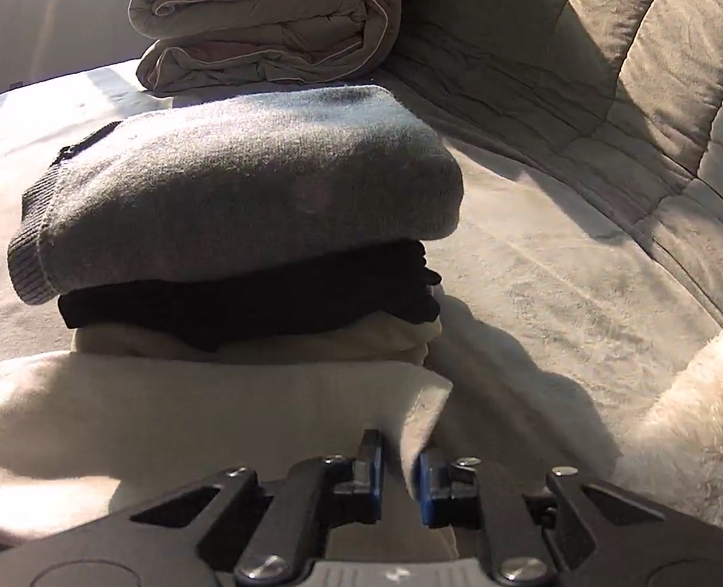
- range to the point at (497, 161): 45.2cm
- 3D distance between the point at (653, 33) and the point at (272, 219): 47.3cm
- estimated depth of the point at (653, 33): 34.5cm
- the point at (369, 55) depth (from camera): 73.1cm
